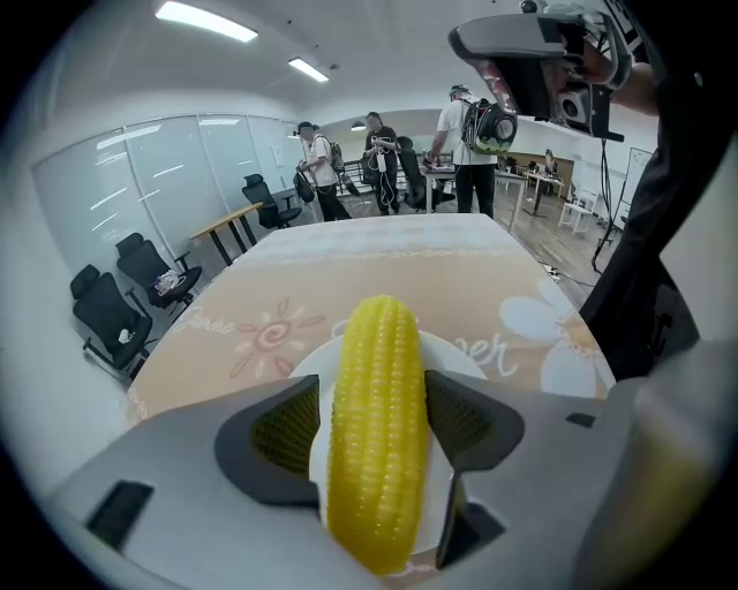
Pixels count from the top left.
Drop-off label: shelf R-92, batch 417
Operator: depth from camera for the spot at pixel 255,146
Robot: 2.23 meters
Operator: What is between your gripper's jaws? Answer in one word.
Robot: Corn
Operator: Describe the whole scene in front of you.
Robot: You are at a table with a printed cloth, with a yellow ear of corn between your gripper's jaws above a white plate. Beyond the table is an office-like room with black chairs, desks and several people, some wearing backpacks. Another handheld device is visible at the upper right, near a person in dark clothing.
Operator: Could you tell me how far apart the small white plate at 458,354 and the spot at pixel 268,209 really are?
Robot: 2.67 meters
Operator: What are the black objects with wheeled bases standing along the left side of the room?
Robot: They are office chairs.
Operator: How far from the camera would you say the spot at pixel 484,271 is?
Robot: 0.21 meters
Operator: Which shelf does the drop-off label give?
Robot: The label gives shelf R-92.
